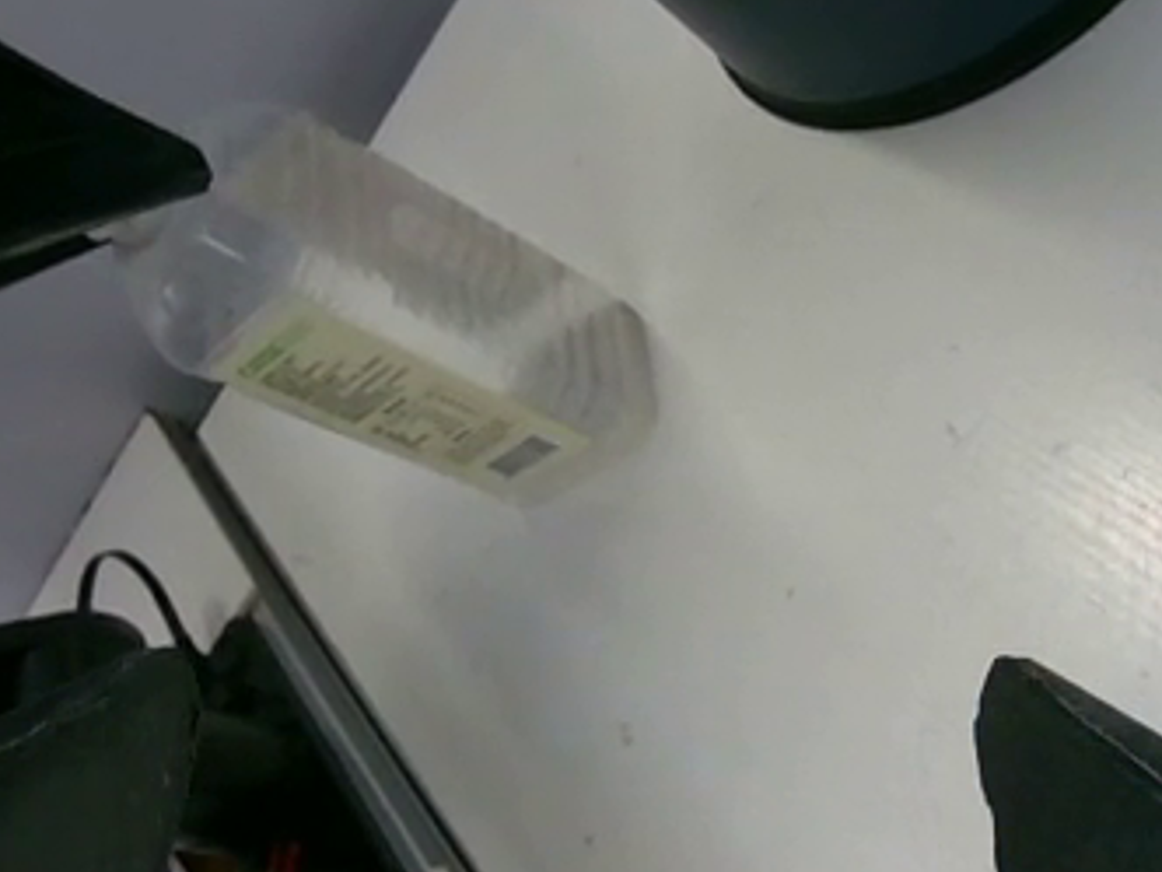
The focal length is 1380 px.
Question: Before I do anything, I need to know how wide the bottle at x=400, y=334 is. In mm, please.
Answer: roughly 92 mm

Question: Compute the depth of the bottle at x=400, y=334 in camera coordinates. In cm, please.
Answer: The depth is 45.9 cm.

